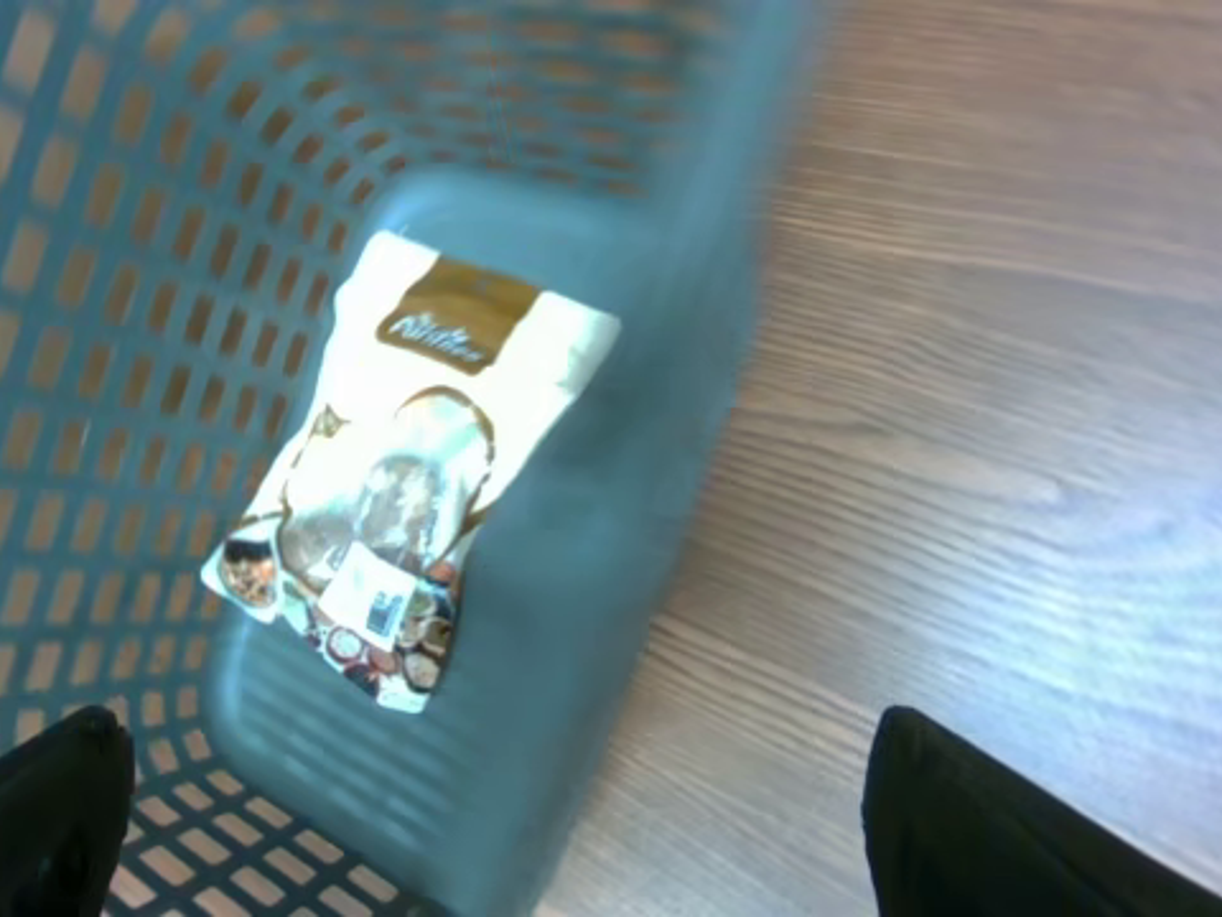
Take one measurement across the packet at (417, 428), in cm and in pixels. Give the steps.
Actual span ≈ 22.0 cm
Edge pixels: (307, 643), (497, 274)
Span in pixels = √((497 − 307)² + (643 − 274)²) = 415 px
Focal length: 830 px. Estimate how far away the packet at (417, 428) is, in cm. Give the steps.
Depth = focal length × actual span / span in pixels = 830 × 22.0 / 415 = 44.0 cm
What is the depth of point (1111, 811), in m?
0.34
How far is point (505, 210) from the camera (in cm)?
44.9
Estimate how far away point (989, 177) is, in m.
0.38
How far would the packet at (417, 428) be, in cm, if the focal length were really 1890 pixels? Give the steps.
Depth = focal length × actual span / span in pixels = 1890 × 22.0 / 415 = 100.2 cm
